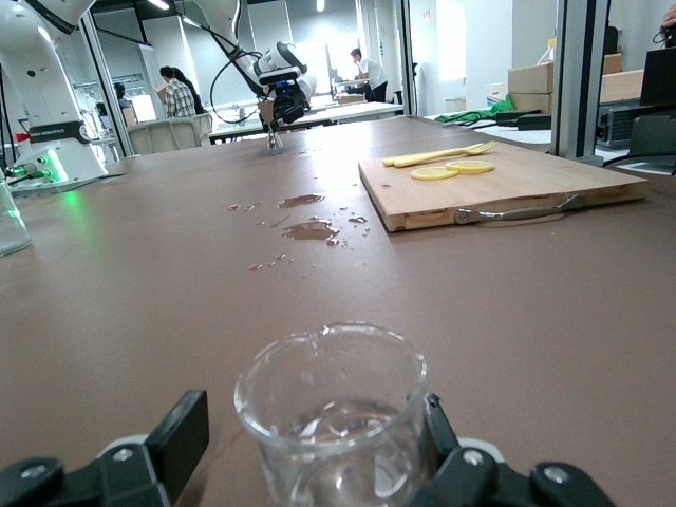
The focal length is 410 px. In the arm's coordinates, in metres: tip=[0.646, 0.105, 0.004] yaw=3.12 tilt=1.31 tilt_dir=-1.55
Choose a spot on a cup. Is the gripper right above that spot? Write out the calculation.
Cup: at (330, 398)
Spot straight below the gripper: (314, 407)
Gap right in the picture ≈ 0.006 m
Gap up in the picture ≈ 0.003 m
Picture right, in the arm's axes = (cos(yaw), sin(yaw)) = (cos(3.12), sin(3.12)) = (-1.000, 0.022)
Picture up, in the arm's axes = (-sin(yaw), cos(yaw)) = (-0.022, -1.000)
Move = gap right · picture right + gap up · picture up = 0.006 · (-1.000, 0.022) + 0.003 · (-0.022, -1.000) = (-0.006, -0.003) m
Target = tip + move = (0.646, 0.105) + (-0.006, -0.003) = (0.640, 0.102) m
Distance to move = √((-0.006)² + (-0.003)²) = 0.007 m
Lined up (within 0.02 m)? 0.007 < 0.02, so yes
